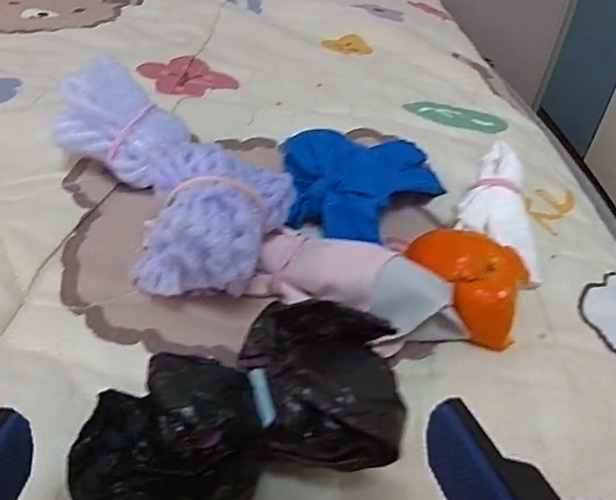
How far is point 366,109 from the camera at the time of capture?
1.375 ft

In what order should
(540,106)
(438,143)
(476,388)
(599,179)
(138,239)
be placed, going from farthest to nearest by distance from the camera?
1. (540,106)
2. (599,179)
3. (438,143)
4. (138,239)
5. (476,388)

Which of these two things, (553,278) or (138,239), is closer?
(138,239)

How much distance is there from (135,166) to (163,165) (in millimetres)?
63

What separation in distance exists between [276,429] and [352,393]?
0.026 metres

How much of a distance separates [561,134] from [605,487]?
1669 millimetres

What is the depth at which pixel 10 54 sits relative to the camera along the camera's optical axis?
0.414 m

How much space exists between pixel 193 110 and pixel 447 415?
0.310 metres

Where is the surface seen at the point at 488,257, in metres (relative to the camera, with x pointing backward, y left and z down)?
(-0.238, -0.084, 0.003)

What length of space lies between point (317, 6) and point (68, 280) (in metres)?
0.544

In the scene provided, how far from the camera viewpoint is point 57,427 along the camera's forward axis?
16.6 cm

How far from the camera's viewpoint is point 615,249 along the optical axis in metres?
0.350

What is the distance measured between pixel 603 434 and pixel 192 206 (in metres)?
0.209

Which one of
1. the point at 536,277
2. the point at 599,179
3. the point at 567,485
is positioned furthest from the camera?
the point at 599,179

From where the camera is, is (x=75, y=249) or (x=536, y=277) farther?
(x=536, y=277)

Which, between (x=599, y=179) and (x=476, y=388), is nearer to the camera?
(x=476, y=388)

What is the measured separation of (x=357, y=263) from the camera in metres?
0.231

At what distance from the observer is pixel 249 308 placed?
23.6 cm

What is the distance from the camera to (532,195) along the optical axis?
1.191 ft

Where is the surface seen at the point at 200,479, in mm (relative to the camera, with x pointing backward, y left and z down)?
(-143, 30, 67)

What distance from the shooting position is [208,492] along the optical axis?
0.461ft

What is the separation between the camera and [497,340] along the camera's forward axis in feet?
0.772

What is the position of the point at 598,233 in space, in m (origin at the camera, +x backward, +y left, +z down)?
(-0.356, -0.218, -0.014)
